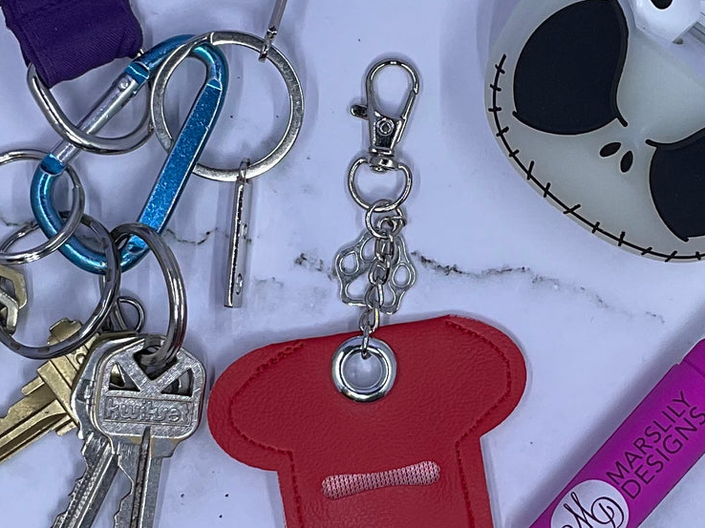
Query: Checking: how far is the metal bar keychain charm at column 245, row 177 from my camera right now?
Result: It's roughly 0.279 m from the lens.
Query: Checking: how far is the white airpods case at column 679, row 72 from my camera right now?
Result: It's roughly 0.266 m from the lens.
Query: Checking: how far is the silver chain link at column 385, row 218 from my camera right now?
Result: It's roughly 0.286 m from the lens.
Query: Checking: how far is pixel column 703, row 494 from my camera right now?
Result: It's roughly 0.291 m from the lens.
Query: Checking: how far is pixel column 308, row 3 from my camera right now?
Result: It's roughly 0.285 m from the lens.
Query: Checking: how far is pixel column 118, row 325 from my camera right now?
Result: It's roughly 0.287 m from the lens.
